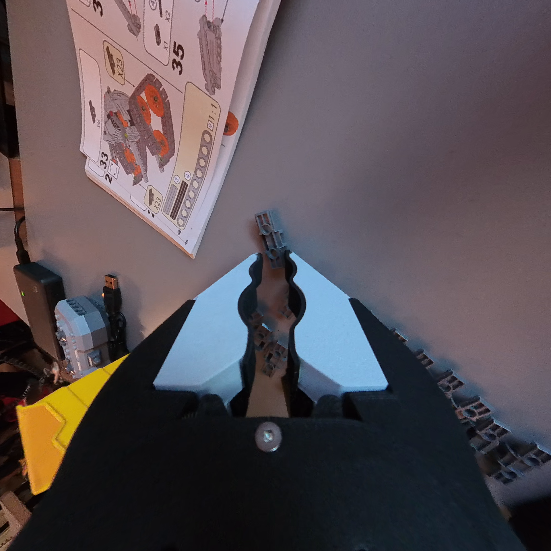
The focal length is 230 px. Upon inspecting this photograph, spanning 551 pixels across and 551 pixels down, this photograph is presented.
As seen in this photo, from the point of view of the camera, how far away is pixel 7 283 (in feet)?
1.160

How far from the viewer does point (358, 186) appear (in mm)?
125

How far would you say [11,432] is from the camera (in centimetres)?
254.9

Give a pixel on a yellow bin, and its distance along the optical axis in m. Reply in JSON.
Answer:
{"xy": [44, 432], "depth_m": 0.199}

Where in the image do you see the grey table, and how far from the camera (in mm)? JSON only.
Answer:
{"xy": [417, 178], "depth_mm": 114}

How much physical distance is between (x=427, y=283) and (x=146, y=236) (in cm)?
21.4

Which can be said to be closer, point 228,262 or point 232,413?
point 228,262

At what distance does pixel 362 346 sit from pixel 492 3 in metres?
0.137

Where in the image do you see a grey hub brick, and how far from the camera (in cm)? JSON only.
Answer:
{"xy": [80, 328], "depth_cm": 22.8}

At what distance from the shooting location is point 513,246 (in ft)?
0.355

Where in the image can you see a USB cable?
(112,286)

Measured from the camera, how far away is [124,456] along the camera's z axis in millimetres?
48

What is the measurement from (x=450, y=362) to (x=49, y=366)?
10.816ft

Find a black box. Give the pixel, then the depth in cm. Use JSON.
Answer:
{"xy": [38, 298], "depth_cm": 27.7}

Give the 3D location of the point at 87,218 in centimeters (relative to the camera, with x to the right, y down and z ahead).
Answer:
(-18.3, -5.6, 22.5)

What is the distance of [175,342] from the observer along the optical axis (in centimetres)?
7.7

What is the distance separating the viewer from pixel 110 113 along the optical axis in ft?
0.549

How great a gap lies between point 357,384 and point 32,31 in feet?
1.047

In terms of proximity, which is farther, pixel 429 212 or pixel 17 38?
pixel 17 38

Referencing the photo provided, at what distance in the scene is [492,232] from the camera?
0.360 feet

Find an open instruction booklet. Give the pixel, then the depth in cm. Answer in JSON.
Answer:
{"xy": [167, 119], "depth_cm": 14.9}

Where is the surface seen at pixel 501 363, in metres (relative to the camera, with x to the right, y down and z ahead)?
(0.123, 0.048, 0.126)
